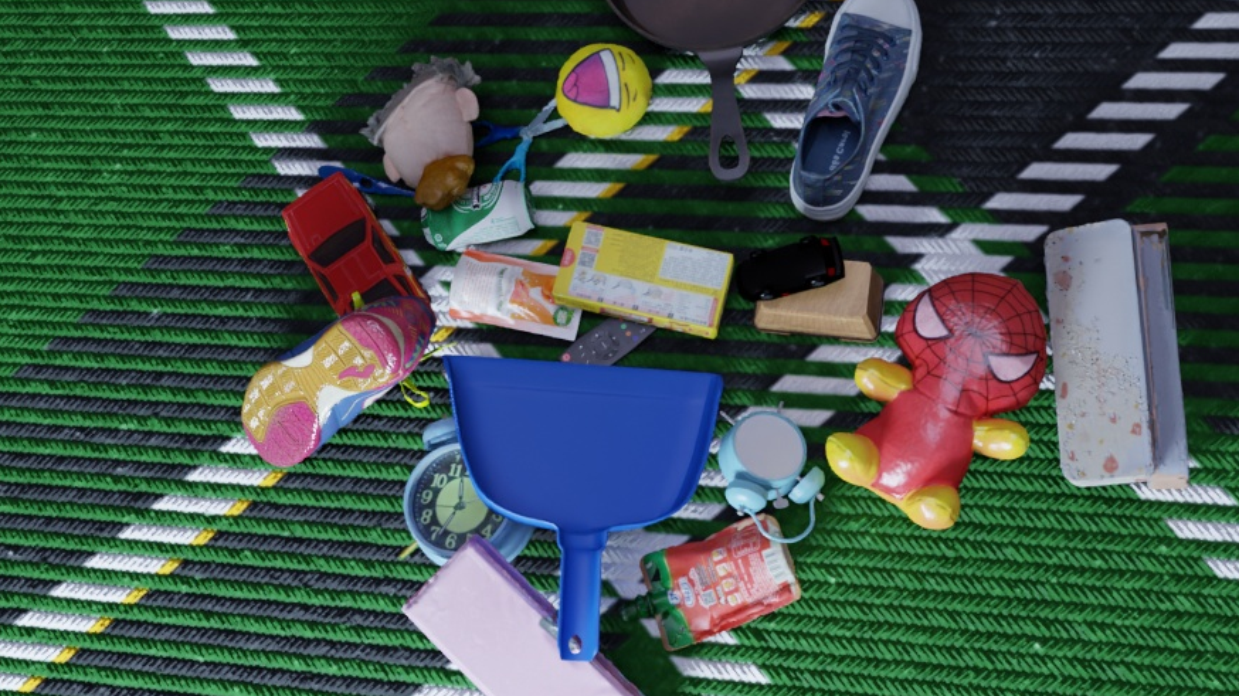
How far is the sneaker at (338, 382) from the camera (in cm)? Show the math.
Edges: (250, 442), (425, 299)
Actual span across the view: about 20.1 cm
Span in the image = sqrt((425 - 250)^2 + (442 - 299)^2) = 226 px
Focal length: about 1300 px
Depth = focal length * actual span / span in the image = 1300 * 20.1 / 226 = 115.6 cm
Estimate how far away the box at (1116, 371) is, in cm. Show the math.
Edges: (1104, 221), (1126, 483)
Actual span across the view: about 21.6 cm
Span in the image = sqrt((1126 - 1104)^2 + (483 - 221)^2) = 263 px
Depth = focal length * actual span / span in the image = 1300 * 21.6 / 263 = 106.8 cm
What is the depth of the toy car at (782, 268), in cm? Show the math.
Edges: (732, 283), (842, 254)
Actual span across the view: about 9.5 cm
Span in the image = sqrt((842 - 732)^2 + (283 - 254)^2) = 114 px
Depth = focal length * actual span / span in the image = 1300 * 9.5 / 114 = 108.3 cm
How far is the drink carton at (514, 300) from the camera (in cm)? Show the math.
Edges: (451, 286), (581, 312)
Actual span across the view: about 12.3 cm
Span in the image = sqrt((581 - 451)^2 + (312 - 286)^2) = 133 px
Depth = focal length * actual span / span in the image = 1300 * 12.3 / 133 = 120.2 cm
